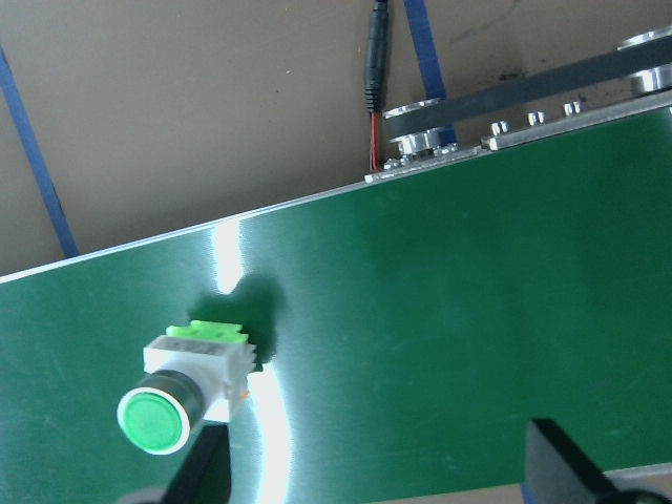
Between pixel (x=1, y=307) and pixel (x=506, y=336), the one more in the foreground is pixel (x=506, y=336).
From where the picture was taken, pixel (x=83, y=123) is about 0.29 metres away.
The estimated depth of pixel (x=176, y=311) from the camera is 0.23 metres.
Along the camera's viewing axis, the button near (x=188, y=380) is 0.21 metres out.
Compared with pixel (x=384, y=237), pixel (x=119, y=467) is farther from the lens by 0.05 metres.
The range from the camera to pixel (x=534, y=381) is 0.22 metres.
